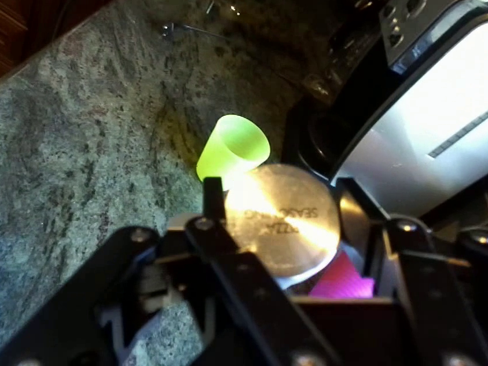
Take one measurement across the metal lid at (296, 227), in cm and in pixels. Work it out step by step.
True size ~ 4.4 cm
Opposite edges: (241, 176), (331, 260)
Size in the image = sqrt((331 - 241)**2 + (260 - 176)**2) = 123 px
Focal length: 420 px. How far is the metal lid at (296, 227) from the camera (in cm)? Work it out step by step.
Depth = focal length * true size / size in the image = 420 * 4.4 / 123 = 15.0 cm
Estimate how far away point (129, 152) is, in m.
0.543
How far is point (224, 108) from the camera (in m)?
0.690
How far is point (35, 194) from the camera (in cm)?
45.0
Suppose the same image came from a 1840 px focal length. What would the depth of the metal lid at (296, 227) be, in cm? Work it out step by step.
Depth = focal length * true size / size in the image = 1840 * 4.4 / 123 = 65.8 cm
